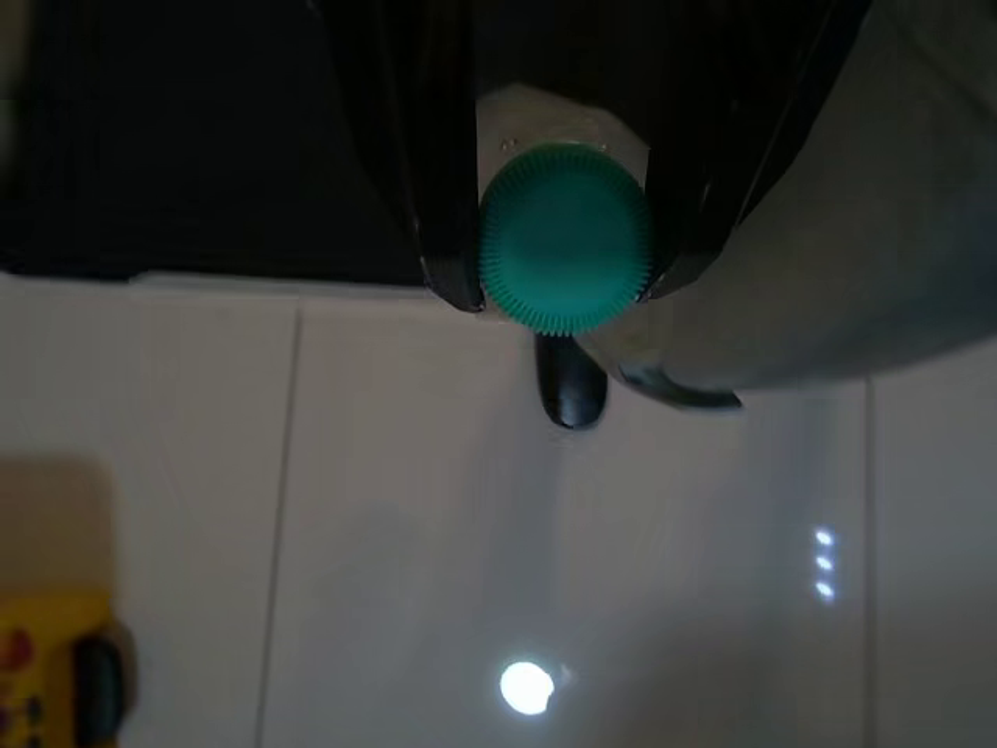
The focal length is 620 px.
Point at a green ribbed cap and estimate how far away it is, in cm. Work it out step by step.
Position in the image: (566, 222)
Opposite edges: (565, 144), (565, 334)
Size in the image = 334 - 144 = 190 px
Physical size: about 2.8 cm
Depth = focal length * physical size / size in the image = 620 * 2.8 / 190 = 9.1 cm
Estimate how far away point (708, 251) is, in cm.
8.3
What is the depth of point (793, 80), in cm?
6.5
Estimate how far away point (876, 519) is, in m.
0.583
